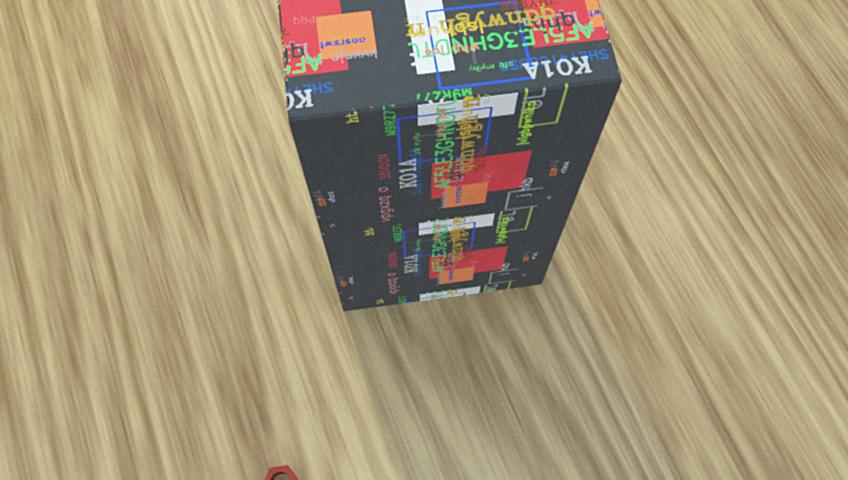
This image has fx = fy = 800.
* **the box at x=444, y=136 camera range:** 9 inches
* **the spot at x=351, y=0 camera range:** 9 inches
* **the spot at x=596, y=355 camera range:** 14 inches
* **the spot at x=429, y=217 camera range:** 11 inches
